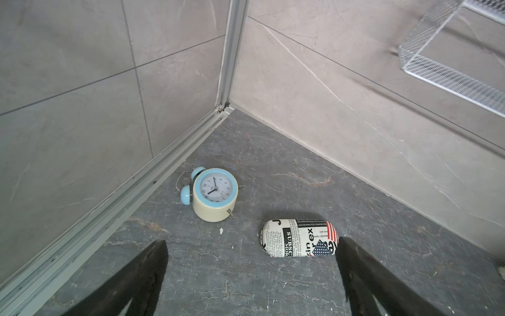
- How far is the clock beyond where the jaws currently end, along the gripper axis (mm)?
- 209 mm
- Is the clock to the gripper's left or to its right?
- left
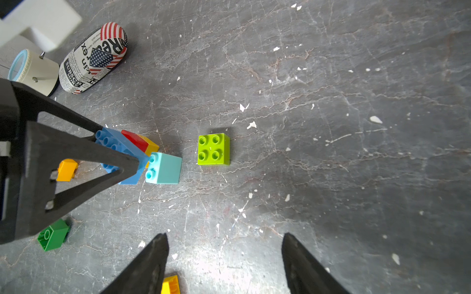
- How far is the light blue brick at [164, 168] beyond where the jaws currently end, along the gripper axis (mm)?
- 93 mm
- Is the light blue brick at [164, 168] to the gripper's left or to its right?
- left
